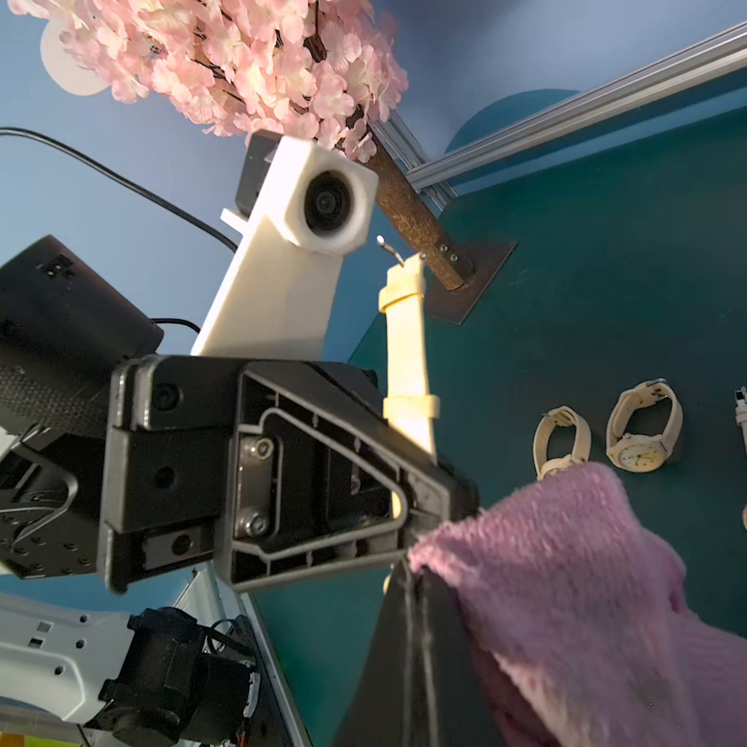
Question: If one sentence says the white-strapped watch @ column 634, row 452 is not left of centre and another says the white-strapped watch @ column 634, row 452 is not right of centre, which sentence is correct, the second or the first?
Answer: the first

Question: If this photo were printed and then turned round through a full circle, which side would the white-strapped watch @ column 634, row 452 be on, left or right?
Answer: right

